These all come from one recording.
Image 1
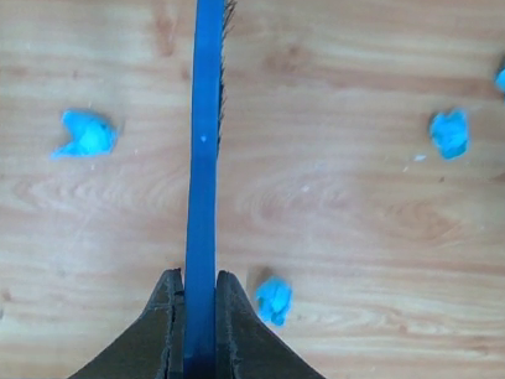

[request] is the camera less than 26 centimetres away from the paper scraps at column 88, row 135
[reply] No.
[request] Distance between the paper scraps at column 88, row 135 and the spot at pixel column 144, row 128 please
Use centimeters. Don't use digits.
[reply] Four centimetres.
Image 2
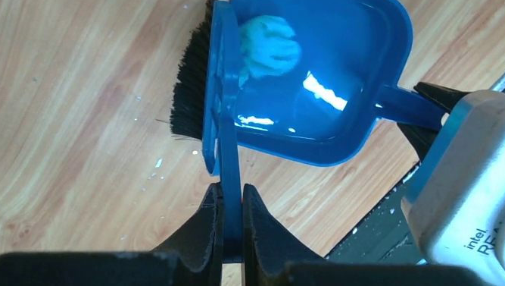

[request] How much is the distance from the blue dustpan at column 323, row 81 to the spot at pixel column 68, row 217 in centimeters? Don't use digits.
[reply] Twenty-two centimetres.
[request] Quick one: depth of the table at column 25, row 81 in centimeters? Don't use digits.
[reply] Twenty centimetres.
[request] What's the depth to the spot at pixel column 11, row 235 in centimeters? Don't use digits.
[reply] Twenty-five centimetres.
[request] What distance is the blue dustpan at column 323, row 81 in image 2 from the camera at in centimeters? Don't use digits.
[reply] Twenty-three centimetres.
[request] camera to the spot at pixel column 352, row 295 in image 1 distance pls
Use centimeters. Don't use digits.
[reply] Forty-three centimetres.
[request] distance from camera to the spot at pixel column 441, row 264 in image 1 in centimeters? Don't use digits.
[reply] Forty-four centimetres.
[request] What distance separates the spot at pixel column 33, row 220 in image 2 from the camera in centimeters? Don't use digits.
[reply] Twenty-five centimetres.
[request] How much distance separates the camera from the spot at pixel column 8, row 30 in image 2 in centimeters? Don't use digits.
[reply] Nineteen centimetres.
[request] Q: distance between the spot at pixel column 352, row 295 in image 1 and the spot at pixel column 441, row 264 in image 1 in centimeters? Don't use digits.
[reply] Eight centimetres.
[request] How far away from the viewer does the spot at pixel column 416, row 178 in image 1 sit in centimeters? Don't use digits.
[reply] Forty-two centimetres.
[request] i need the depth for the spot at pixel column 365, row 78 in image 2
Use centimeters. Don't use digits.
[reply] Twenty-two centimetres.
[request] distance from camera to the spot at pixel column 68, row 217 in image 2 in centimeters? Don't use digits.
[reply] Twenty-five centimetres.
